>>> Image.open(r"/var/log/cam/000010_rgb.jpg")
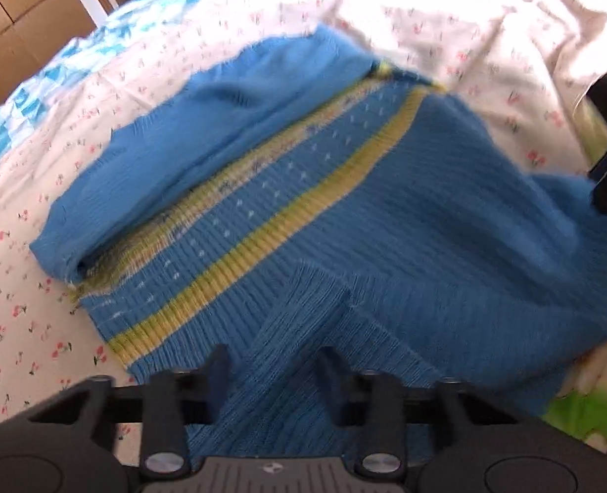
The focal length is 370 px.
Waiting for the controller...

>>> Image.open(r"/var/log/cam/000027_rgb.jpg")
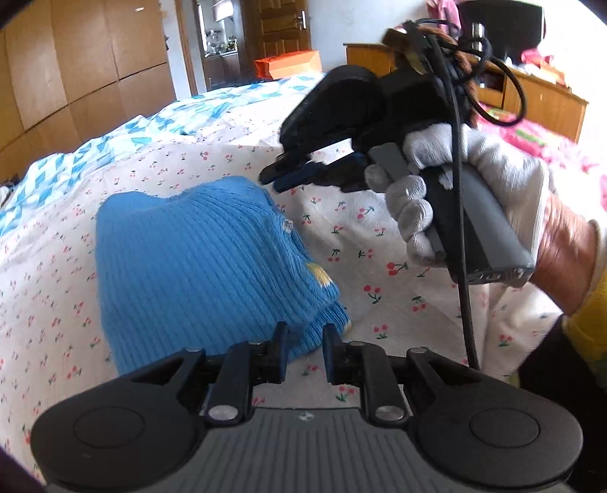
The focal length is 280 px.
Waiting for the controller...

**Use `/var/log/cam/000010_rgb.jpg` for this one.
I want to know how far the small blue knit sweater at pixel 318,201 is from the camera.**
240 mm

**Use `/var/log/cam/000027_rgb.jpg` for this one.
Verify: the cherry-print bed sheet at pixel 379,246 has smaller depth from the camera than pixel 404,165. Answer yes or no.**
no

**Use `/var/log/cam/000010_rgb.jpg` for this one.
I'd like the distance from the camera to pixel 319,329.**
160 mm

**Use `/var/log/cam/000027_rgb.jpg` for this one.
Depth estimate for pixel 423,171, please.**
140 mm

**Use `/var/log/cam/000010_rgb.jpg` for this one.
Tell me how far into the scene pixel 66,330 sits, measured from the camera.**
236 mm

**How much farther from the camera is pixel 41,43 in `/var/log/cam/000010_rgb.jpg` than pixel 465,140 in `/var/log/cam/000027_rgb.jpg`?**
1416 mm

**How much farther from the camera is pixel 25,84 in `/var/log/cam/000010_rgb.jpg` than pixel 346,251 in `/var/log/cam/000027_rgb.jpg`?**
561 mm

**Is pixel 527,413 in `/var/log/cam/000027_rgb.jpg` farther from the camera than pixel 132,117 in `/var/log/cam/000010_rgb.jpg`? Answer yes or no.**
no

